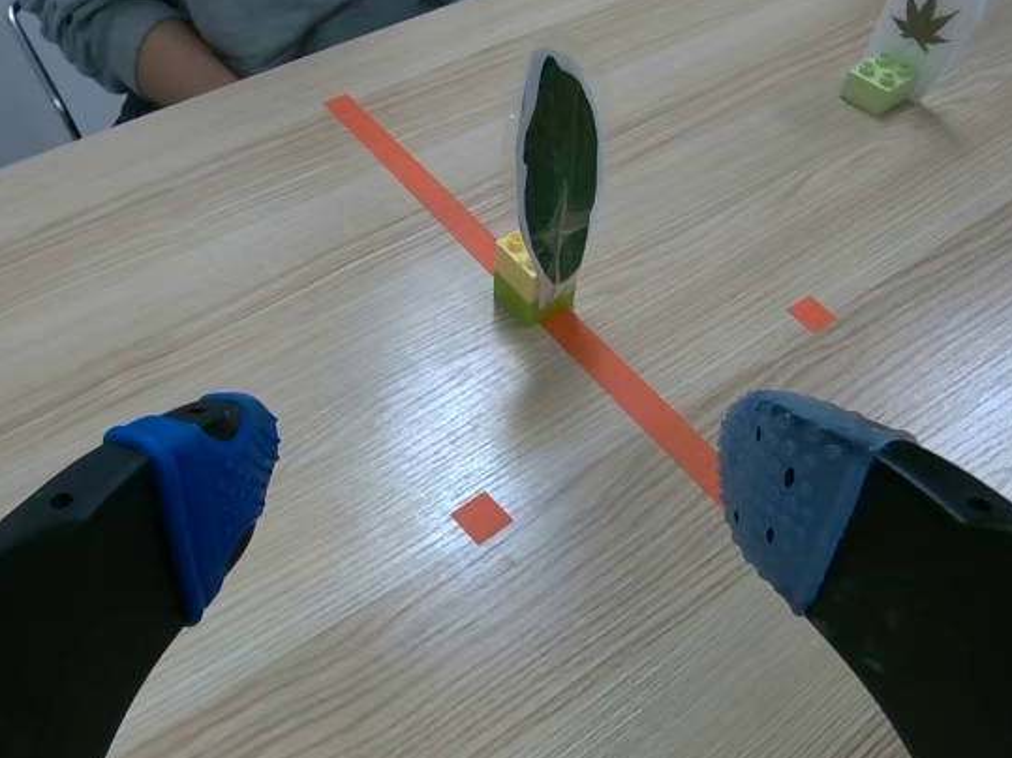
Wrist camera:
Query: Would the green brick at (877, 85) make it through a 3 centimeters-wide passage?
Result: nope
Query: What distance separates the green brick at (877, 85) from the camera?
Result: 475 millimeters
